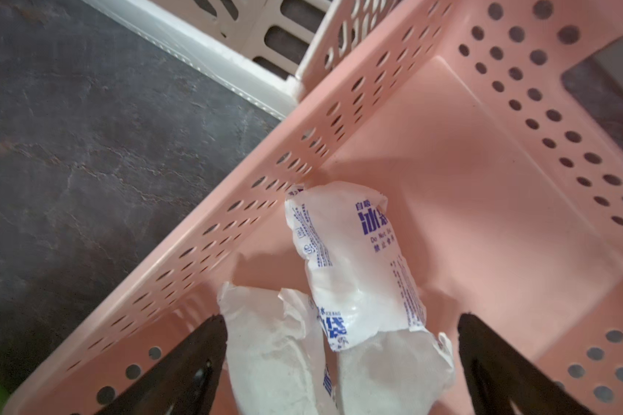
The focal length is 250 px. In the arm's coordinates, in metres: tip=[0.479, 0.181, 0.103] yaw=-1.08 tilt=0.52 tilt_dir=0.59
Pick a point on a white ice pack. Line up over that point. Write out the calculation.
White ice pack: pixel (362, 285)
Going straight down, the gripper lands at: (351, 297)
Error right in the image ≈ 0.006 m
Error up in the image ≈ 0.006 m
Image right, in the arm's axes = (cos(yaw), sin(yaw)) = (cos(-1.08), sin(-1.08)) = (0.471, -0.882)
Image up, in the arm's axes = (-sin(yaw), cos(yaw)) = (0.882, 0.471)
Move = error right · image right + error up · image up = 0.006 · (0.471, -0.882) + 0.006 · (0.882, 0.471) = (0.008, -0.002) m
New position = tip + move = (0.479, 0.181) + (0.008, -0.002) = (0.487, 0.179) m
Length of the move = √(0.008² + (-0.002)²) = 0.008 m
Lined up to begin with (within 0.02 m)? 0.008 < 0.02, so yes
